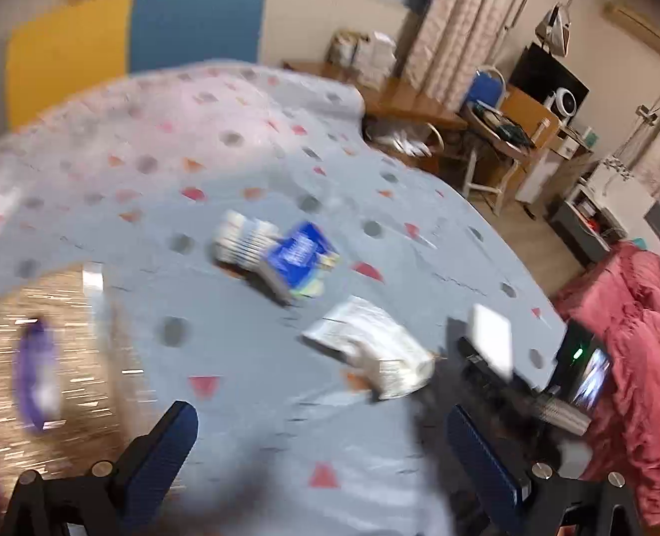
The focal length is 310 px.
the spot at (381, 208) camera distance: 46.2 cm.
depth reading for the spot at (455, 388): 29.1 cm.
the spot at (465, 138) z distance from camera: 145.2 cm.
